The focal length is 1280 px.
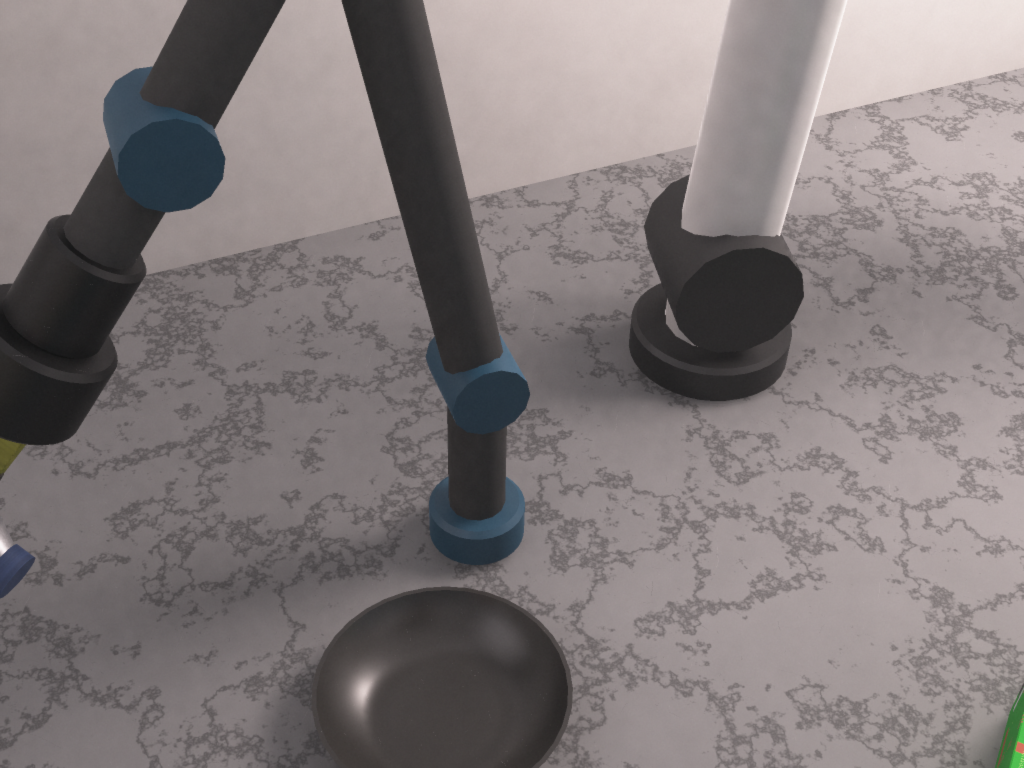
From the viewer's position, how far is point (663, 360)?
3.402 feet

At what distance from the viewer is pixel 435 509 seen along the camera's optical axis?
0.90 metres

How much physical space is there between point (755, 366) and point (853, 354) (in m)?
0.12

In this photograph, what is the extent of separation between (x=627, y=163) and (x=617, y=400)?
369 mm

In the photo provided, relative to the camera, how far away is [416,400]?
1.04 metres

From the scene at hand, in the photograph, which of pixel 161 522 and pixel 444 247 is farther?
pixel 161 522

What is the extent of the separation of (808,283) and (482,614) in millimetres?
499

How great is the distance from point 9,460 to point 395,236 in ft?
1.72

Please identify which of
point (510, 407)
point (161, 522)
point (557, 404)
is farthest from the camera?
point (557, 404)

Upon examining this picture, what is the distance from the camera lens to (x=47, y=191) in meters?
1.07

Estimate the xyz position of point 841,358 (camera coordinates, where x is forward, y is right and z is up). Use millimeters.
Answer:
(1092, 282, 22)

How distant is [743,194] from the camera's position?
37.27 inches

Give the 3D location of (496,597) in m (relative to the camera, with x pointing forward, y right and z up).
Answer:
(0.850, -0.010, -0.142)

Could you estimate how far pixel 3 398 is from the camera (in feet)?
2.20

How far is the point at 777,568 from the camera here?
2.999ft

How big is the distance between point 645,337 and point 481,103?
1.002ft

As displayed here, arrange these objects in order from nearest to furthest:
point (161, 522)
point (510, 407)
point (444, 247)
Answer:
point (444, 247)
point (510, 407)
point (161, 522)

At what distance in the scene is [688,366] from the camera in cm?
102.8

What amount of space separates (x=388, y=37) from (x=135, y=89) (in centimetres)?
12.9

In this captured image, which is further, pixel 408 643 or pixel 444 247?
pixel 408 643

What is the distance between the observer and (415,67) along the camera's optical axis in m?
0.65

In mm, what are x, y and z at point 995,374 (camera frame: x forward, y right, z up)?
(1080, 409, 8)

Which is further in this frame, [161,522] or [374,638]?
[161,522]
